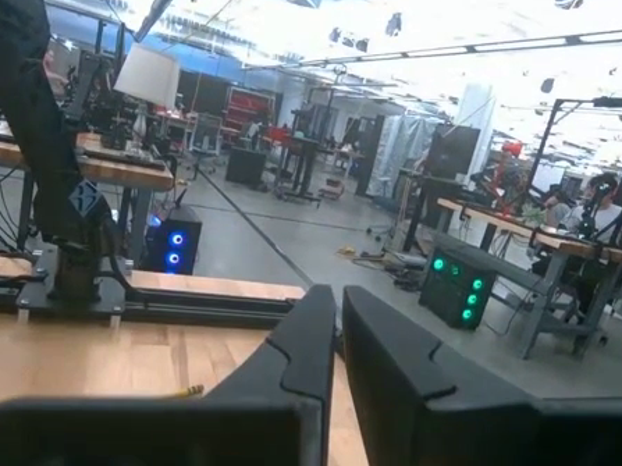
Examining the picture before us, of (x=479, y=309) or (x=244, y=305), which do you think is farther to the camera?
(x=479, y=309)

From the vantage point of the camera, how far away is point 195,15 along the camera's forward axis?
4774mm

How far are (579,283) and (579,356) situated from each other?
51.3cm

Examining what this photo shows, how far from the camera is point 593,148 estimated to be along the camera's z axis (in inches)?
147.83

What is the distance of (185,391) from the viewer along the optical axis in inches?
19.09

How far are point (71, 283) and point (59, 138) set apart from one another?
19.8 cm

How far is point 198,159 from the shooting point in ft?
17.07

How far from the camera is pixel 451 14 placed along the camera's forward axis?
4.69 m

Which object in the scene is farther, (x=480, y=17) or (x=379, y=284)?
(x=480, y=17)

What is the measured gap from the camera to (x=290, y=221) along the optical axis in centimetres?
509.2

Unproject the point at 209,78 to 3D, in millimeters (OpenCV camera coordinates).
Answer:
(-1135, -1718, 4969)

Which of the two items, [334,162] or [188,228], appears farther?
[334,162]

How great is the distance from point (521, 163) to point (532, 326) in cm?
134.9

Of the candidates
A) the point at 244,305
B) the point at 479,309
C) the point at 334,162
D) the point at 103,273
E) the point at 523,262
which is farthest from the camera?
the point at 334,162

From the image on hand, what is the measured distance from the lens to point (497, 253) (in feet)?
12.43

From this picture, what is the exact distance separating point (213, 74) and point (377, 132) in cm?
199.1

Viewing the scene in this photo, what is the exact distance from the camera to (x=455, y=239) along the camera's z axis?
3.71 metres

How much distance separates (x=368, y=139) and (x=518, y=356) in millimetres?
3140

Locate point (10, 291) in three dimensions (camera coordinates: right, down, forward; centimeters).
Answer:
(-37.6, 7.3, 54.3)

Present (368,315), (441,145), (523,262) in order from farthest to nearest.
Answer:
(441,145)
(523,262)
(368,315)

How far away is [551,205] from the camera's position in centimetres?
334.6

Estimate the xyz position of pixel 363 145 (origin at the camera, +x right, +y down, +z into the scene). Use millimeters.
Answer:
(614, -1036, 5388)

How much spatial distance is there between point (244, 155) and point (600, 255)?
12.114 ft
